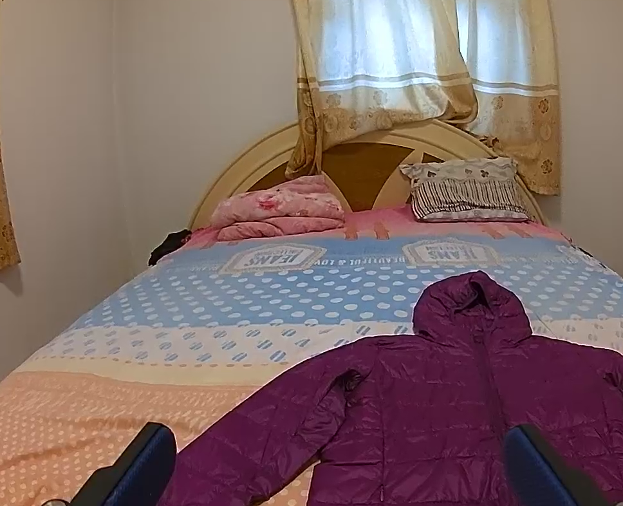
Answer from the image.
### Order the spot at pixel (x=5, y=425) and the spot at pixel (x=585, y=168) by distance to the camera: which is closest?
the spot at pixel (x=5, y=425)

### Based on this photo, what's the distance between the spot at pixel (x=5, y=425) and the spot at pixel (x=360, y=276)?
3.0 ft

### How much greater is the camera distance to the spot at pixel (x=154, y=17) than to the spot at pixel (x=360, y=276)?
3.1 ft

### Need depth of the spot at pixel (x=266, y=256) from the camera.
4.4 ft

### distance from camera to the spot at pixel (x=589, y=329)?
2.2 ft

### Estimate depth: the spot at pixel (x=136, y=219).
7.8 ft

